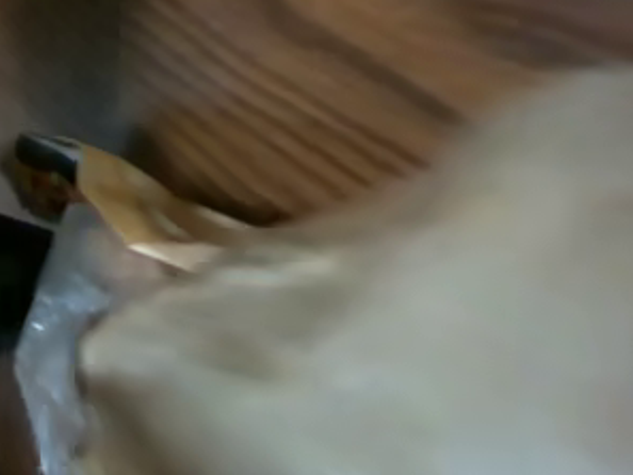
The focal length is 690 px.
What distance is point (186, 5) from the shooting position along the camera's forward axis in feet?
0.448

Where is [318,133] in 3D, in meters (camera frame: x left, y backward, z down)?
(0.000, -0.117, -0.018)

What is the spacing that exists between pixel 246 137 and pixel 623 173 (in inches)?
2.90

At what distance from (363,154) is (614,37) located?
4.1cm

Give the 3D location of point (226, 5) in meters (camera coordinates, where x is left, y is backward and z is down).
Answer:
(0.017, -0.127, -0.043)

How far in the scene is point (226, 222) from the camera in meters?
0.132

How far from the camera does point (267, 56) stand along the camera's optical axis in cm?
12.2

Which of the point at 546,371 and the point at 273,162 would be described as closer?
the point at 546,371

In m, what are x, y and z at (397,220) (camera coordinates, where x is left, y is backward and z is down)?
(-0.011, -0.102, -0.002)

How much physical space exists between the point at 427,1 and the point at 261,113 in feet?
0.137

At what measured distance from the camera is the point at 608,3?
79mm

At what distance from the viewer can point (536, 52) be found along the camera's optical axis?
0.285 feet

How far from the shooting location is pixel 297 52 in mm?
117

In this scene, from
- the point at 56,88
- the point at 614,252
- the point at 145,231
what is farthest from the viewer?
the point at 56,88

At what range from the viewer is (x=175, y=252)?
4.81 inches

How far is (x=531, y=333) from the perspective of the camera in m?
0.081

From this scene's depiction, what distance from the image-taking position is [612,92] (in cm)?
7.9

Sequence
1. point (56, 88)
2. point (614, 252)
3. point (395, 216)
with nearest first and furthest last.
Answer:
point (614, 252), point (395, 216), point (56, 88)

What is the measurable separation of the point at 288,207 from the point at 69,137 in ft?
0.317

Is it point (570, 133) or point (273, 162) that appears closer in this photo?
point (570, 133)

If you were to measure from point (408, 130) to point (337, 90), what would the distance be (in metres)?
0.015

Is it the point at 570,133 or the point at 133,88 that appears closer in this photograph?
the point at 570,133
